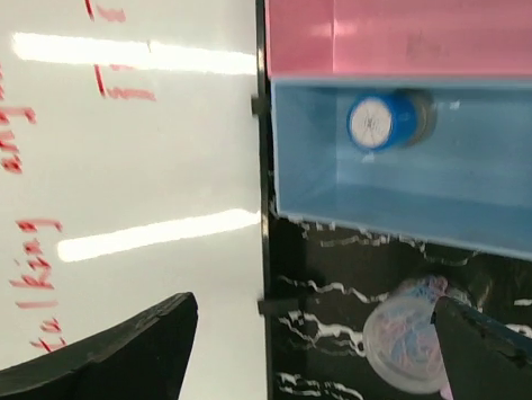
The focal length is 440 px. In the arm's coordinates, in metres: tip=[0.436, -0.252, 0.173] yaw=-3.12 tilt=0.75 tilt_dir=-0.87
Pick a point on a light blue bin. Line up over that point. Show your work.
Light blue bin: pixel (525, 171)
Where the gripper would land: (403, 241)
Offset right in the picture ≈ 0.045 m
Offset up in the picture ≈ 0.031 m
Picture right, in the arm's axes = (cos(yaw), sin(yaw)) = (cos(-3.12), sin(-3.12)) = (-1.000, -0.022)
Picture up, in the arm's axes = (-sin(yaw), cos(yaw)) = (0.022, -1.000)
Move = offset right · picture right + offset up · picture up = 0.045 · (-1.000, -0.022) + 0.031 · (0.022, -1.000) = (-0.044, -0.032) m
Target = tip + move = (0.436, -0.252) + (-0.044, -0.032) = (0.392, -0.284) m
Distance to move = √((-0.044)² + (-0.032)²) = 0.054 m
Lined up before moving (within 0.02 m)? 0.054 ≥ 0.02, so no
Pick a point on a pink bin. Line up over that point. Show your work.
Pink bin: pixel (335, 23)
Where the gripper would land: (403, 241)
Offset right in the picture ≈ -0.075 m
Offset up in the picture ≈ 0.115 m
Picture right, in the arm's axes = (cos(yaw), sin(yaw)) = (cos(-3.12), sin(-3.12)) = (-1.000, -0.022)
Picture up, in the arm's axes = (-sin(yaw), cos(yaw)) = (0.022, -1.000)
Move = offset right · picture right + offset up · picture up = -0.075 · (-1.000, -0.022) + 0.115 · (0.022, -1.000) = (0.078, -0.113) m
Target = tip + move = (0.436, -0.252) + (0.078, -0.113) = (0.514, -0.365) m
Distance to move = √(0.078² + (-0.113)²) = 0.137 m
Lined up before moving (within 0.02 m)? 0.137 ≥ 0.02, so no
